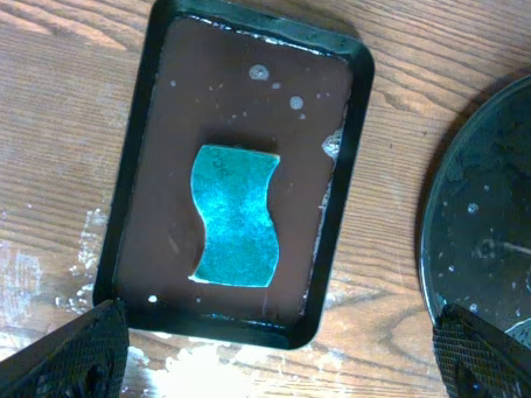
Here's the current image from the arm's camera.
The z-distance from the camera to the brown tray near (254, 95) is 344 mm.
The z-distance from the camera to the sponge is 342 mm.
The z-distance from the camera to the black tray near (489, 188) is 387 mm.
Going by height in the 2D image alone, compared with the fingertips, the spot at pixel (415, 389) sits lower.
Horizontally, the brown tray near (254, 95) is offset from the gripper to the left.
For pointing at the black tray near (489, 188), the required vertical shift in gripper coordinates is down.
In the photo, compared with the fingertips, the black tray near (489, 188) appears higher.
